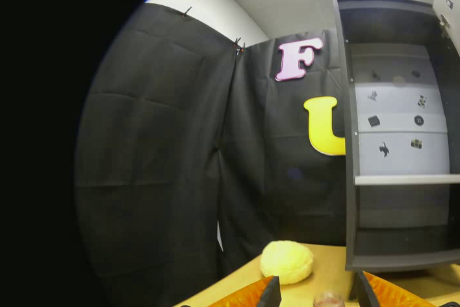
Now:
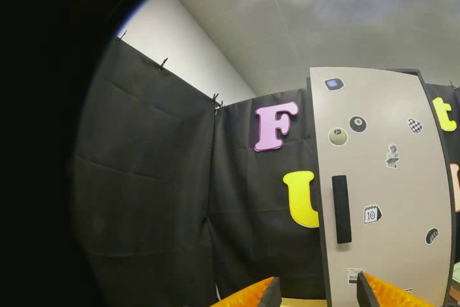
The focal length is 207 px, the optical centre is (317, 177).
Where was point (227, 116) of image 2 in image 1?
[248, 54]
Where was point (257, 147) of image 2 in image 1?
[278, 77]
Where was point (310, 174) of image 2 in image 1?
[334, 100]
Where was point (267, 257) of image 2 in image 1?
[278, 189]
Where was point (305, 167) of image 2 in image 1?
[328, 94]
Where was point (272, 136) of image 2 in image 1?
[295, 67]
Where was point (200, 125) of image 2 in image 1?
[220, 62]
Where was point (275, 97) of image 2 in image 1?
[299, 35]
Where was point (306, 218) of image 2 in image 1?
[326, 144]
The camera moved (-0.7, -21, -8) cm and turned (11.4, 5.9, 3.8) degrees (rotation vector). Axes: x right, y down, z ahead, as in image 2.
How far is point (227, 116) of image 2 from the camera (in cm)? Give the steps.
Match in image 1: (248, 54)
Lens distortion: too large to triangulate
Estimated depth ≈ 132.9 cm
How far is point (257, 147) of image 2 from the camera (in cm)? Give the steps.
Match in image 1: (278, 77)
Lens distortion: too large to triangulate
Estimated depth ≈ 118.8 cm
